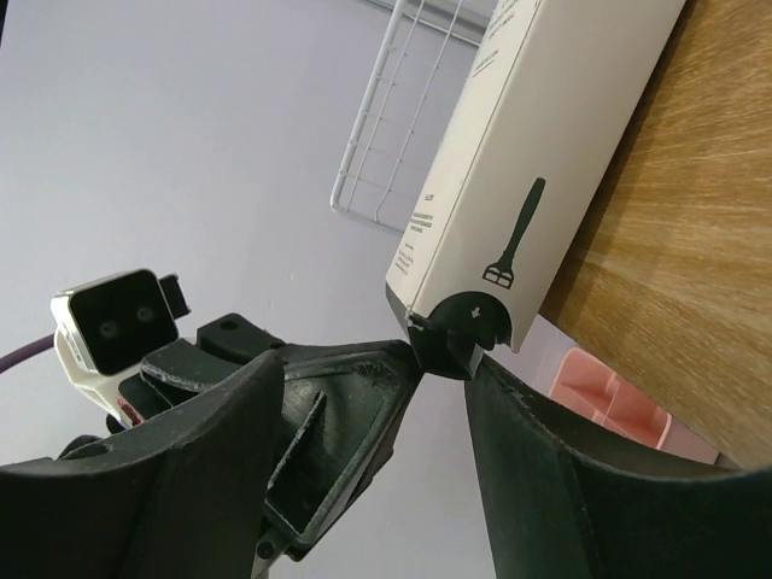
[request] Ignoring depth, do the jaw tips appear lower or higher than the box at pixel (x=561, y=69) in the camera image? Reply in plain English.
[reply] In the camera image, the jaw tips appear lower than the box at pixel (x=561, y=69).
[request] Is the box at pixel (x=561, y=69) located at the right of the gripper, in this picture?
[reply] yes
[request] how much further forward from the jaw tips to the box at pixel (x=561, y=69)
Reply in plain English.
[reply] The approach depth from the fingertips to the box at pixel (x=561, y=69) is about 0.035m.
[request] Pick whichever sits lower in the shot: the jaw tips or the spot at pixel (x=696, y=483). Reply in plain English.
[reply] The spot at pixel (x=696, y=483) is lower in the shot.
